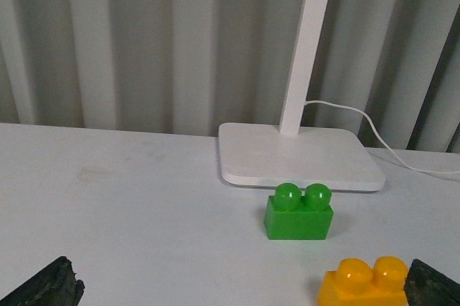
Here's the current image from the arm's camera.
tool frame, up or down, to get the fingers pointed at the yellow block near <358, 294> down
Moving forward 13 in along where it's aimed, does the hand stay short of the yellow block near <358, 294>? no
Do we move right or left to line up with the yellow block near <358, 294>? right
